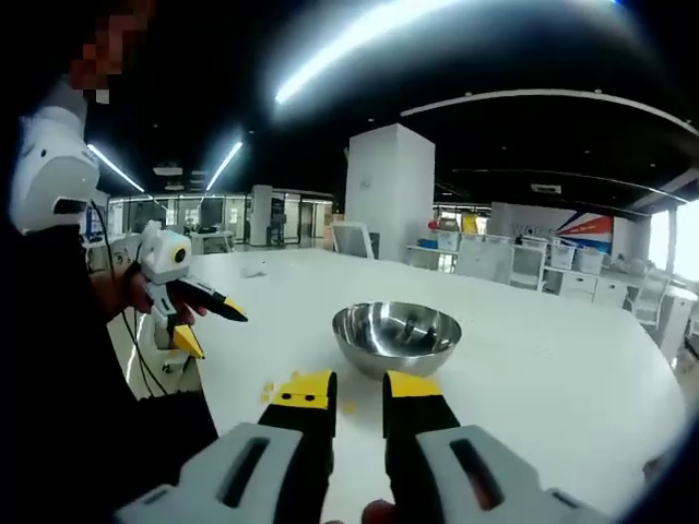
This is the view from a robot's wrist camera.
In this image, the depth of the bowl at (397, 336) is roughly 0.4m.
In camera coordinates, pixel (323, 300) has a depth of 0.7m.
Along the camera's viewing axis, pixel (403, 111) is 2.9m out.
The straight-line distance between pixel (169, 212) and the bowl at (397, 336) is 7.5m.
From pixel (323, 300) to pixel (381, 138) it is 3.3m.
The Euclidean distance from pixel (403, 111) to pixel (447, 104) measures 0.7m.
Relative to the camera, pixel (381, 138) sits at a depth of 3.2m.
